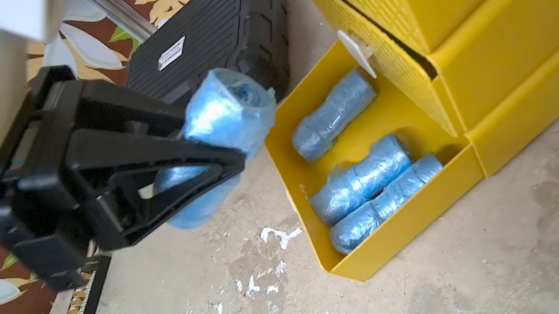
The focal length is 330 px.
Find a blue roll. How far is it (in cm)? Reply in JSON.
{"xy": [317, 132], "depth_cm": 35.3}
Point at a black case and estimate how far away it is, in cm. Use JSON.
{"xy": [229, 26], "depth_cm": 46.6}
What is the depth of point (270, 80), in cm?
42.5
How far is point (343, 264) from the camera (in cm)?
25.1
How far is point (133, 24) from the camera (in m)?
0.798
